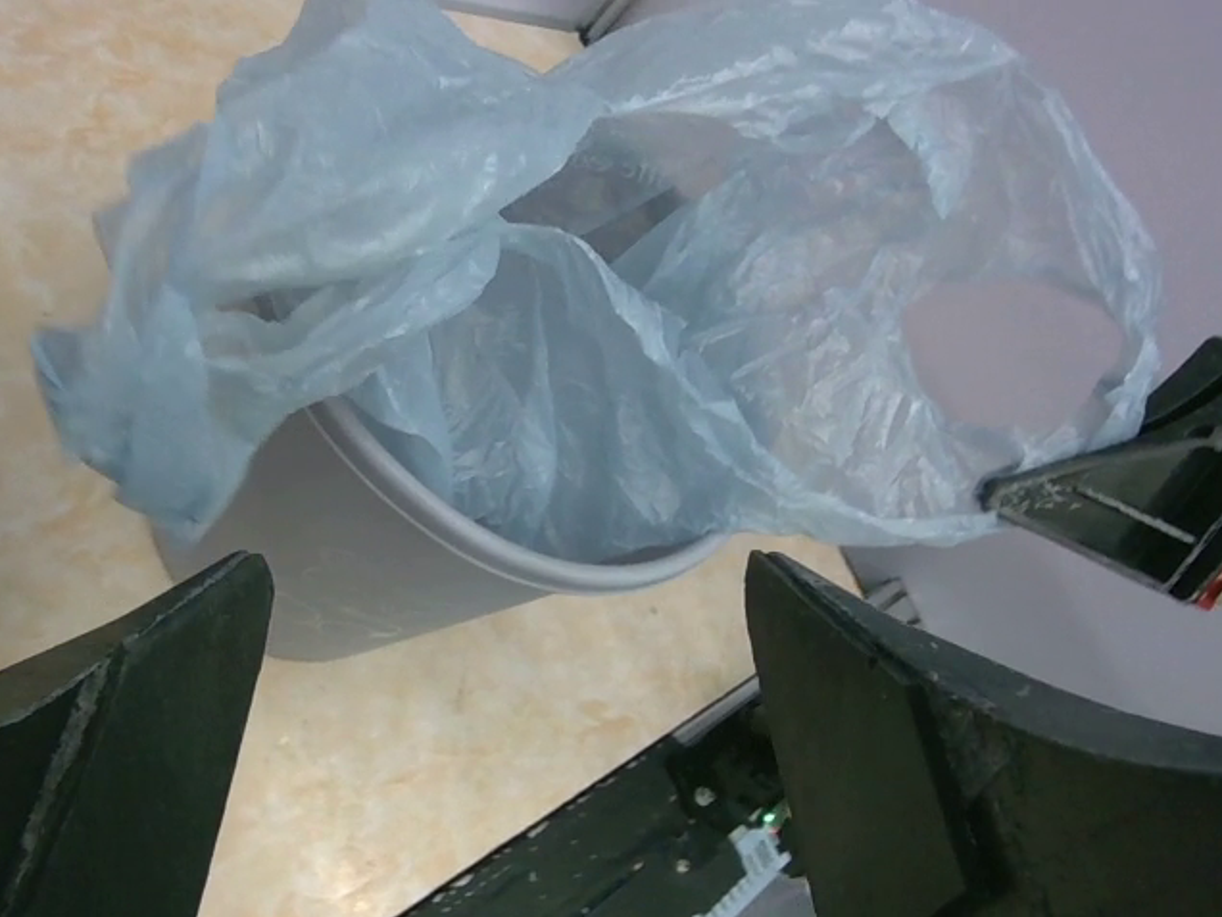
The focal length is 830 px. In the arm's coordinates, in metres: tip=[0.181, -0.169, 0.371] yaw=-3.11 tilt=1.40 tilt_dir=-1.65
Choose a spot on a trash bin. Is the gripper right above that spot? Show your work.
Trash bin: pixel (392, 568)
Going straight down, the gripper lands at: (112, 783)
Offset right in the image ≈ 0.045 m
Offset up in the image ≈ 0.055 m
Image right, in the arm's axes = (cos(yaw), sin(yaw)) = (cos(-3.11), sin(-3.11)) = (-1.000, -0.032)
Image up, in the arm's axes = (-sin(yaw), cos(yaw)) = (0.032, -1.000)
Move = offset right * image right + offset up * image up = 0.045 * (-1.000, -0.032) + 0.055 * (0.032, -1.000) = (-0.043, -0.056) m
Target = tip + move = (0.181, -0.169) + (-0.043, -0.056) = (0.138, -0.225) m
Length of the move = sqrt((-0.043)^2 + (-0.056)^2) = 0.071 m
Lined up (within 0.02 m)? 0.071 >= 0.02, so no
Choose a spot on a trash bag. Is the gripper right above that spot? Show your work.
Trash bag: pixel (590, 260)
Going straight down, the gripper lands at: (112, 783)
Offset right in the image ≈ 0.050 m
Offset up in the image ≈ 0.117 m
Image right, in the arm's axes = (cos(yaw), sin(yaw)) = (cos(-3.11), sin(-3.11)) = (-1.000, -0.032)
Image up, in the arm's axes = (-sin(yaw), cos(yaw)) = (0.032, -1.000)
Move = offset right * image right + offset up * image up = 0.050 * (-1.000, -0.032) + 0.117 * (0.032, -1.000) = (-0.046, -0.119) m
Target = tip + move = (0.181, -0.169) + (-0.046, -0.119) = (0.135, -0.288) m
Length of the move = sqrt((-0.046)^2 + (-0.119)^2) = 0.128 m
Lined up (within 0.02 m)? 0.128 >= 0.02, so no
